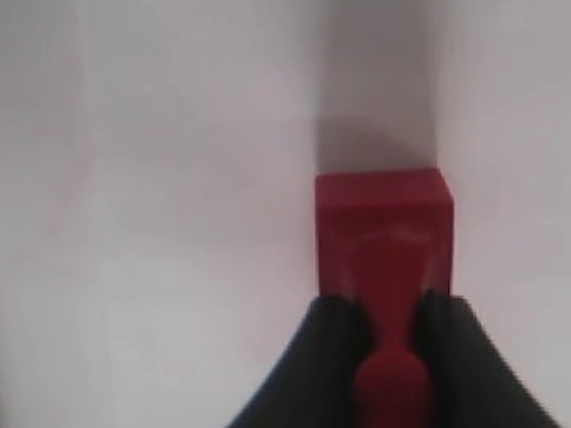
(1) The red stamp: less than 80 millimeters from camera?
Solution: no
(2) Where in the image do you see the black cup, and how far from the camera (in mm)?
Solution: This photo doesn't show any black cup.
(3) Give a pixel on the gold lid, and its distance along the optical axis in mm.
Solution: This image doesn't seem to have a gold lid in it.
